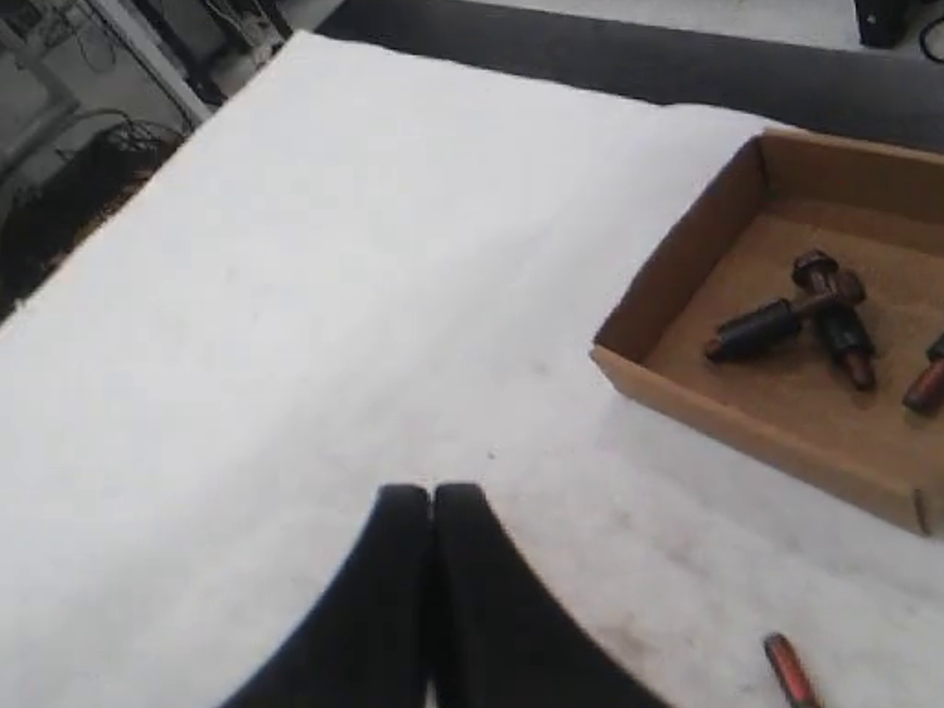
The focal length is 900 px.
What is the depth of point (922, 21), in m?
1.45
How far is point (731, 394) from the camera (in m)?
0.42
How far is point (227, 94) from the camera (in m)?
2.40
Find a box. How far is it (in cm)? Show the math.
Pixel: (915, 221)
Endpoints: (762, 458), (910, 152)
Size in pixels = sqrt((910 - 762)**2 + (458 - 152)**2) = 340 px
True size ~ 16.0 cm
Distance from the camera = focal length * true size / size in pixels = 900 * 16.0 / 340 = 42.4 cm
